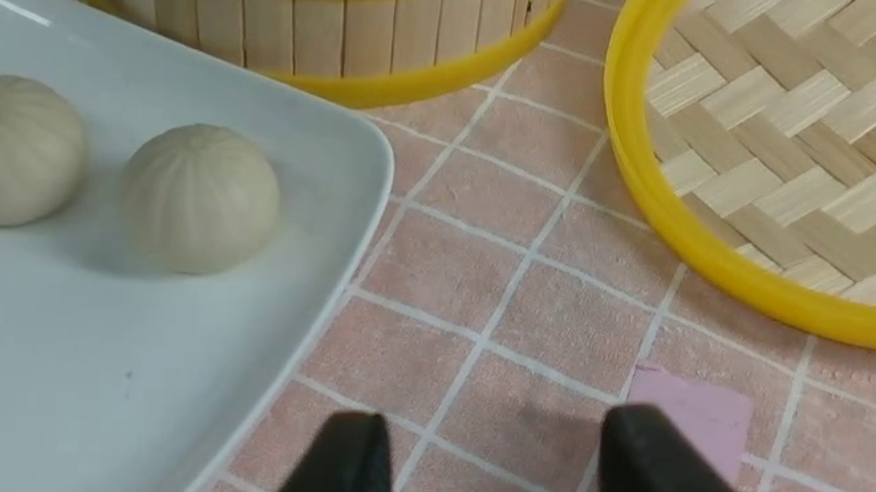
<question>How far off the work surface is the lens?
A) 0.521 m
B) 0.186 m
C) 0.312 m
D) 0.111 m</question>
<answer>C</answer>
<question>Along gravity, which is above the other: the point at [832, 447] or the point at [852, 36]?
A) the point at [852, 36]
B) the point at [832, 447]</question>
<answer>A</answer>
